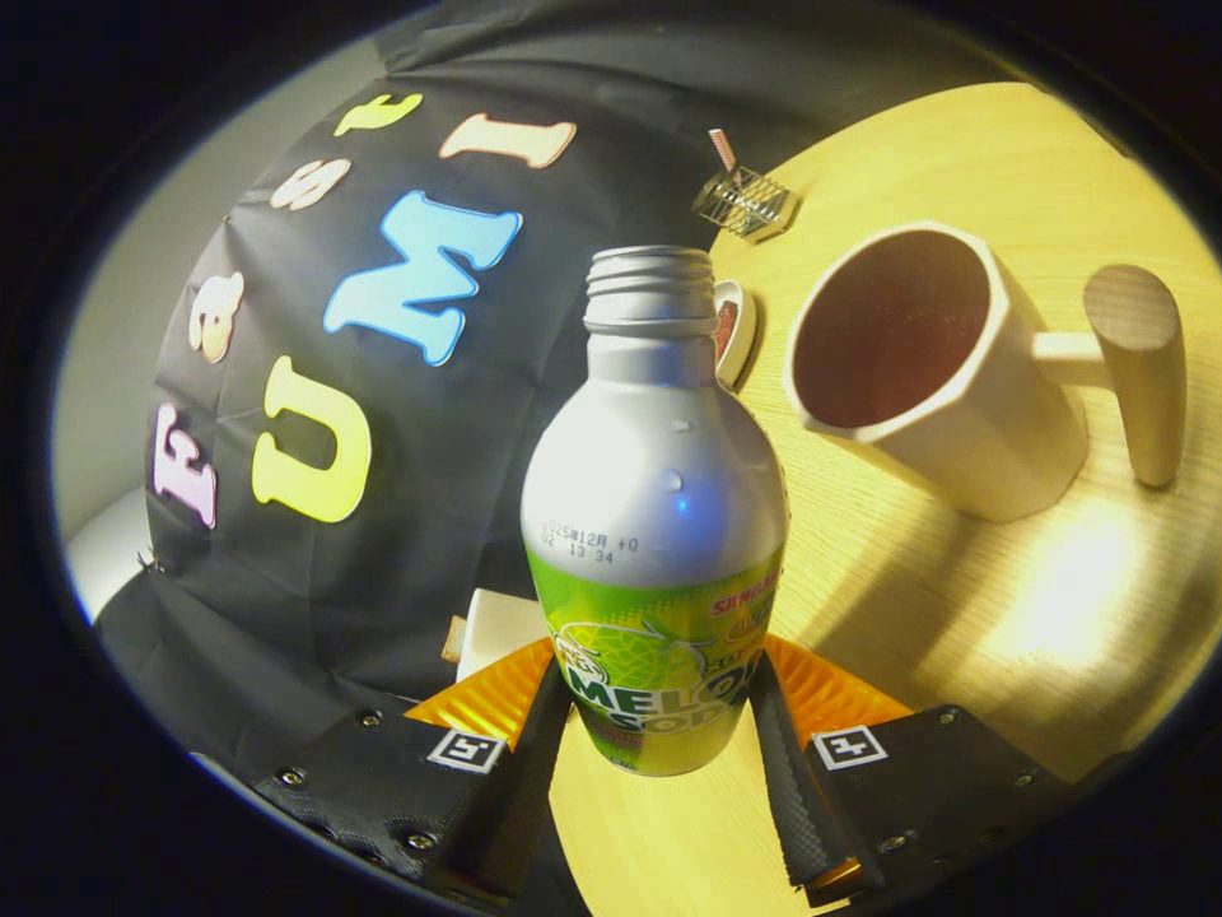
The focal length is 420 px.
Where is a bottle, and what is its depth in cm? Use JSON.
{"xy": [652, 504], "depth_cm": 7.4}
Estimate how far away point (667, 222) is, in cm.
64.5
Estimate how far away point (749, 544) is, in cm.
7.9
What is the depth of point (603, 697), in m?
0.099
